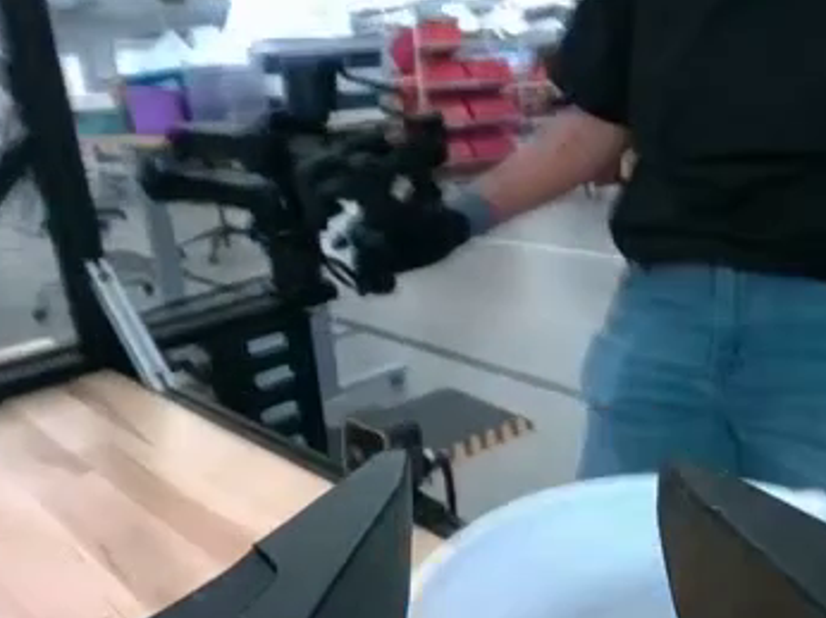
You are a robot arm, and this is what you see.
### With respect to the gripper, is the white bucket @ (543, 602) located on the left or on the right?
right

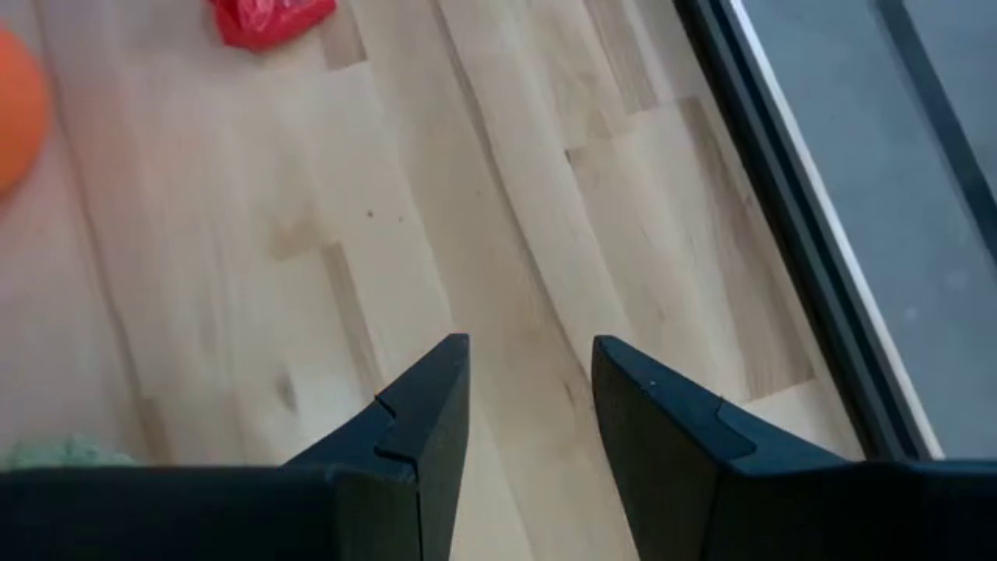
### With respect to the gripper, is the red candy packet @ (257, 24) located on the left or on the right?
left

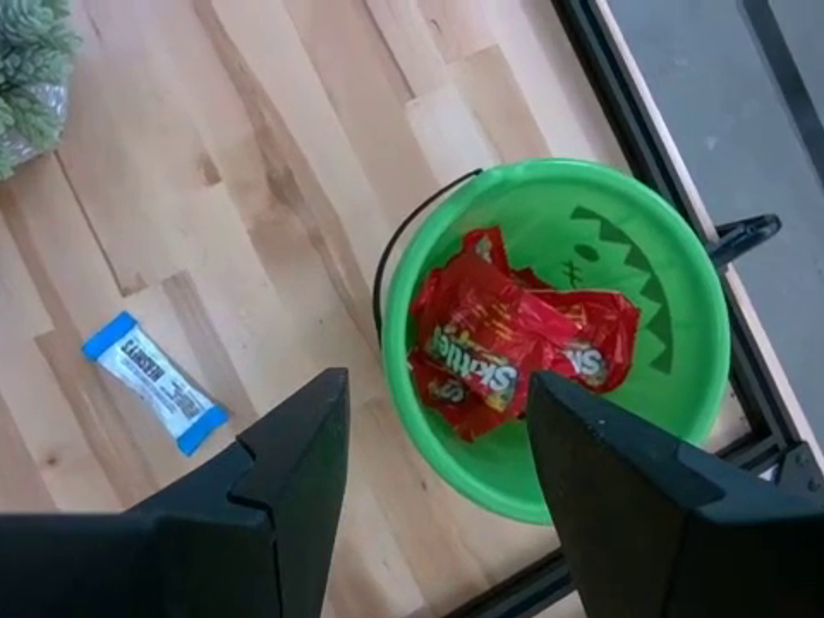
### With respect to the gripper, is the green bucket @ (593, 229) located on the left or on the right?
right

